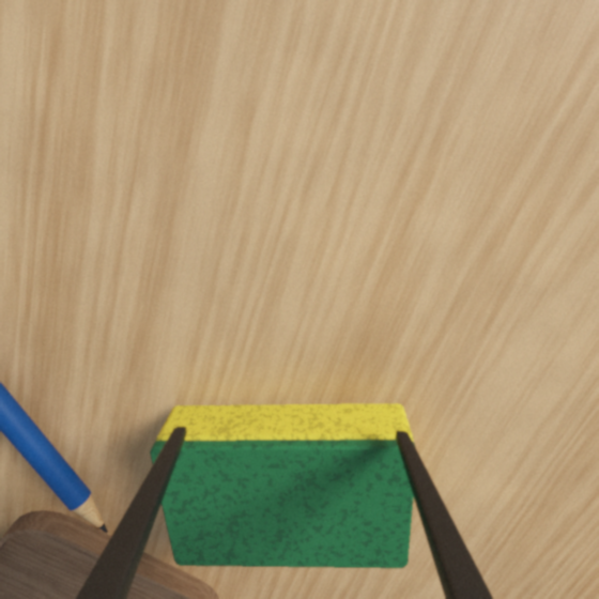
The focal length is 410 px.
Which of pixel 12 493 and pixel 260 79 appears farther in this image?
pixel 12 493

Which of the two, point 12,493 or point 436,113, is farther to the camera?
point 12,493

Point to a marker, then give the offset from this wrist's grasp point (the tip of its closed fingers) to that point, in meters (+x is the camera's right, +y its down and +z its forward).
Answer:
[46,459], offset (-0.124, 0.027, 0.042)

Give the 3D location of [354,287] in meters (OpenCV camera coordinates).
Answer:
(0.024, -0.005, 0.177)

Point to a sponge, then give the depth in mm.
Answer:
(289, 486), 179 mm

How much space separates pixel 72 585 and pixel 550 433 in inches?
11.49

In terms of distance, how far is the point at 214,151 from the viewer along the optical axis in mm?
158

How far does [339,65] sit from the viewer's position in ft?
0.479

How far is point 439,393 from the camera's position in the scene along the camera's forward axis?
0.195 meters

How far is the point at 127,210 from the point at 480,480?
21.6cm

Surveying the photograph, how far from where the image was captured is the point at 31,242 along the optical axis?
175 mm

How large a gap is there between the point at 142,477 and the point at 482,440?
17.9 centimetres

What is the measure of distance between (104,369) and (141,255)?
0.063 metres

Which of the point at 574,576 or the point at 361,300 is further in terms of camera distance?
the point at 574,576

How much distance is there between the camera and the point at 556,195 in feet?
0.523

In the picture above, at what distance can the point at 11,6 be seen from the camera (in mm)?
143

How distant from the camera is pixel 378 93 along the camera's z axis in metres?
0.149

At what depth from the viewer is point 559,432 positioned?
20.1cm

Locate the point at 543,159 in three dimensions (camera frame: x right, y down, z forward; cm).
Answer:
(9.2, -5.3, 15.5)
